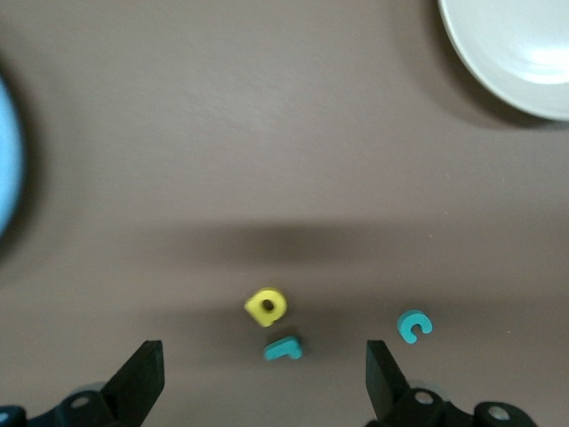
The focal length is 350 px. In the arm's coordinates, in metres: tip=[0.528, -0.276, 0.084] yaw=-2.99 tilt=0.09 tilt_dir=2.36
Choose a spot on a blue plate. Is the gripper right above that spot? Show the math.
Blue plate: at (11, 133)
Going straight down, the gripper lands at: (266, 280)
Offset right in the image ≈ -0.153 m
Offset up in the image ≈ 0.107 m
Image right, in the arm's axes = (cos(yaw), sin(yaw)) = (cos(-2.99), sin(-2.99)) = (-0.989, -0.151)
Image up, in the arm's axes = (-sin(yaw), cos(yaw)) = (0.151, -0.989)
Move = offset right · image right + offset up · image up = -0.153 · (-0.989, -0.151) + 0.107 · (0.151, -0.989) = (0.167, -0.083) m
New position = tip + move = (0.528, -0.276) + (0.167, -0.083) = (0.695, -0.359) m
Distance to move = √(0.167² + (-0.083)²) = 0.186 m
Lined up (within 0.02 m)? 0.186 ≥ 0.02, so no
